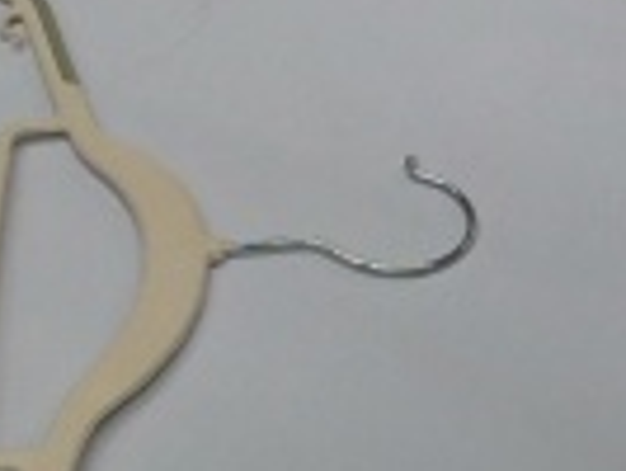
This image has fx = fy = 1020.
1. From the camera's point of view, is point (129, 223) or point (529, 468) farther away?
point (129, 223)
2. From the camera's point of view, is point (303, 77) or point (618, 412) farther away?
point (303, 77)
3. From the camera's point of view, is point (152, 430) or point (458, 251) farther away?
point (458, 251)
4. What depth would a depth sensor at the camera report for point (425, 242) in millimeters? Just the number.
313
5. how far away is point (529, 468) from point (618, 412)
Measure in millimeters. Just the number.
29
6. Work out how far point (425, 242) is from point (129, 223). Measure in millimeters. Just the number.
92
